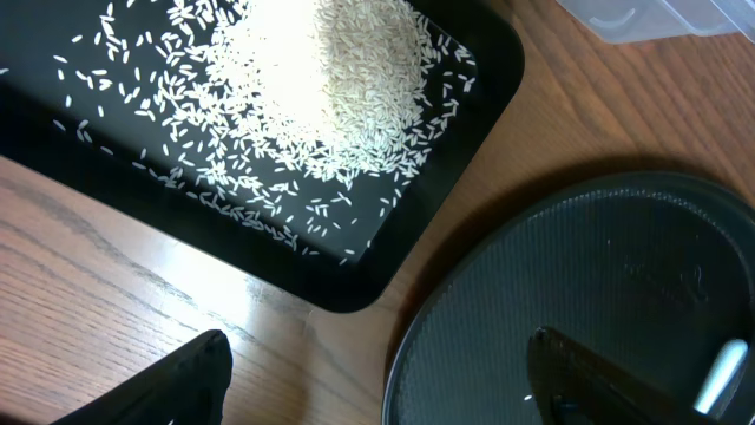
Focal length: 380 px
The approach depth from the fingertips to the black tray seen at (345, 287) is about 5.2 inches.
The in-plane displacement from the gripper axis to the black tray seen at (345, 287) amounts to 0.9 inches left and 3.2 inches down.
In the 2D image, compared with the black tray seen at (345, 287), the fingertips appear lower.
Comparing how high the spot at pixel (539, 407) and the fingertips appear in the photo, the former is lower.
